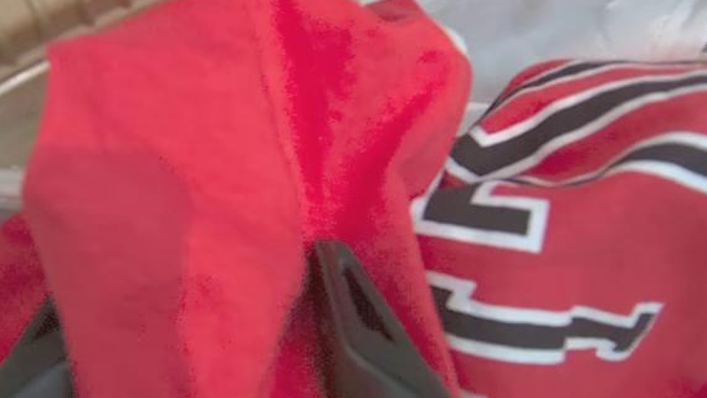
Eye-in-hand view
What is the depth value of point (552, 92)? 12.3 centimetres.
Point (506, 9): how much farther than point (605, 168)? 6.2 centimetres.
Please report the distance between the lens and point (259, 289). 8.2 centimetres.
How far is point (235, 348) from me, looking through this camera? 7.8 centimetres.
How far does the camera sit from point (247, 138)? 8.5 centimetres.
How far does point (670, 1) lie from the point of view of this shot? 16.9 centimetres.
